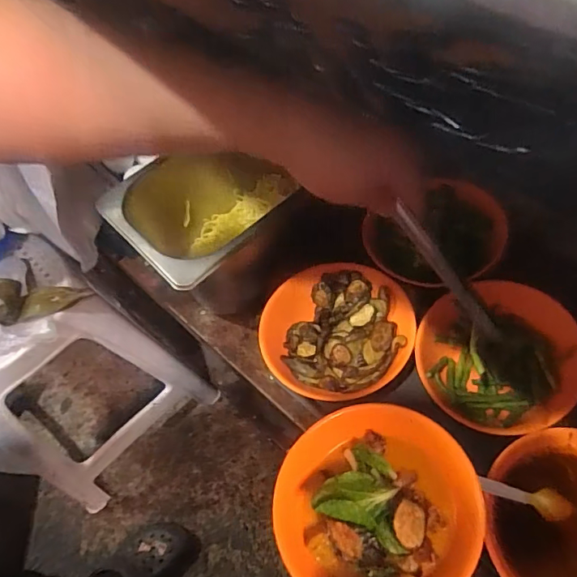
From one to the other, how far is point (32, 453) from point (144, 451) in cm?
27.9

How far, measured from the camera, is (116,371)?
3.951 feet

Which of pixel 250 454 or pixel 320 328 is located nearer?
pixel 320 328

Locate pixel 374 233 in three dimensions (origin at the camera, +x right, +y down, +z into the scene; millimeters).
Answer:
(111, -69, 607)

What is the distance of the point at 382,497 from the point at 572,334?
28.6 cm

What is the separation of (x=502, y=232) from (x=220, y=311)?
1.195 feet

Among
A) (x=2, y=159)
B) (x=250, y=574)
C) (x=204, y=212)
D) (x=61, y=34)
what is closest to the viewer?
(x=61, y=34)

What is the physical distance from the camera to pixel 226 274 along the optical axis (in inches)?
22.41

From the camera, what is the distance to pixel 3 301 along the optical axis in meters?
0.741

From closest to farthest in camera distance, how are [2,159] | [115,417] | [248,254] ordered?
[2,159]
[248,254]
[115,417]

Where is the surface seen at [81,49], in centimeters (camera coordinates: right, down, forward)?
(-10.4, -12.0, 26.9)

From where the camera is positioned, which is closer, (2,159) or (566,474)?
(2,159)

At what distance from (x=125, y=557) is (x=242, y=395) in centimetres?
39.0

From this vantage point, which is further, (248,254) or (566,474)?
(248,254)

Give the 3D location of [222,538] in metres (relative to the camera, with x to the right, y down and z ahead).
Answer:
(-0.134, 0.511, 0.949)

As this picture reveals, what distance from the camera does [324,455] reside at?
386 millimetres

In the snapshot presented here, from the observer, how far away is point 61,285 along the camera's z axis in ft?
2.520

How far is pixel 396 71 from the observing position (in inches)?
3.57

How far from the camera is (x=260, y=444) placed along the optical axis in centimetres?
103.2

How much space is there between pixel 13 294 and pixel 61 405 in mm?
538

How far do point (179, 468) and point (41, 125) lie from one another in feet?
2.969

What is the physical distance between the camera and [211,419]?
3.579ft

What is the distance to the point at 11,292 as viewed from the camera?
2.456 feet
